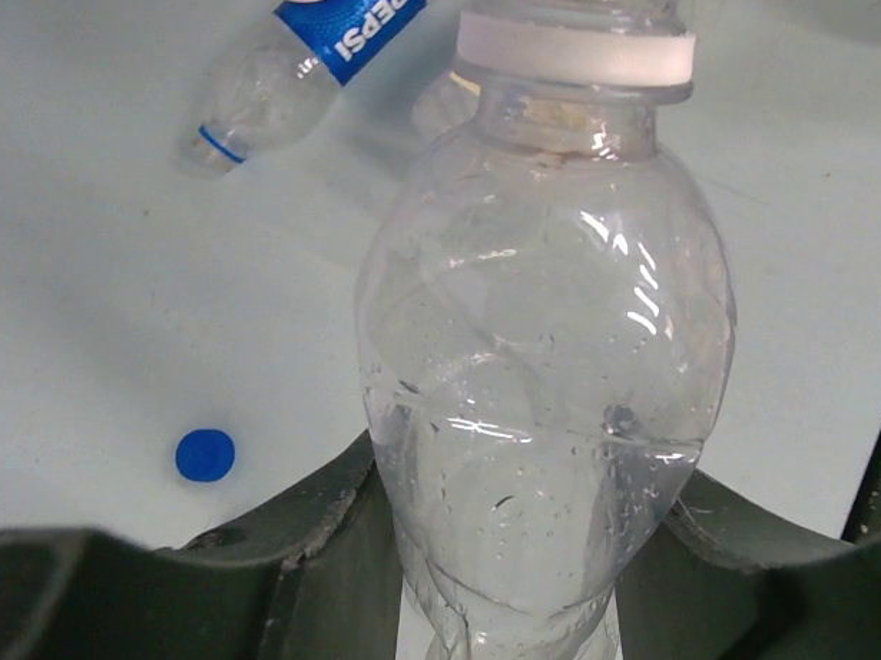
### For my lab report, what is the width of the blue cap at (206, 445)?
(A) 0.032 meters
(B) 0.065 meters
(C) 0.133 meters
A

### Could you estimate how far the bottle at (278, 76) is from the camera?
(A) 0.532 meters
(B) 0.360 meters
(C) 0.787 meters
B

